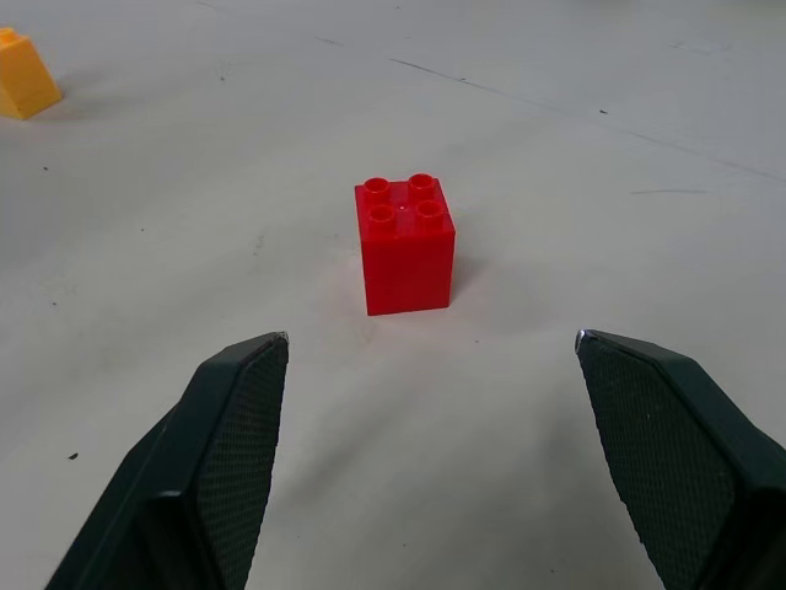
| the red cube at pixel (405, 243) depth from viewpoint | 6 in |
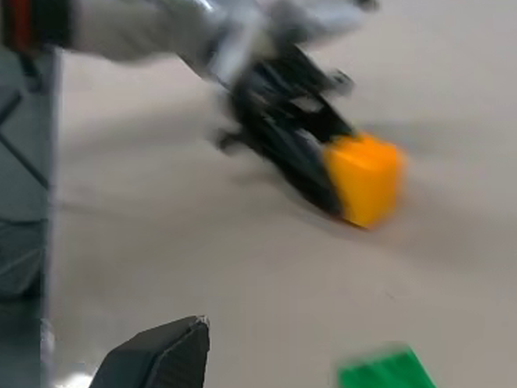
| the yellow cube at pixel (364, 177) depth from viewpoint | 12 in |
